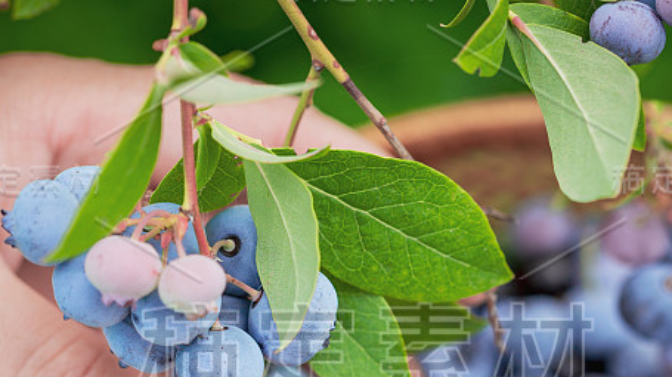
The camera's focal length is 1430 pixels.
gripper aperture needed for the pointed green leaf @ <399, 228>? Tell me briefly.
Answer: The pointed green leaf @ <399, 228> has a width of 2.7cm.
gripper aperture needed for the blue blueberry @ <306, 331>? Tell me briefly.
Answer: The blue blueberry @ <306, 331> has a width of 1.7cm.
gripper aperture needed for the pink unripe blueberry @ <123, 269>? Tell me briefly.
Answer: The pink unripe blueberry @ <123, 269> has a width of 1.3cm.
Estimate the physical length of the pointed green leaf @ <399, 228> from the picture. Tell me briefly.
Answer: The longest side of the pointed green leaf @ <399, 228> is approximately 4.9cm.
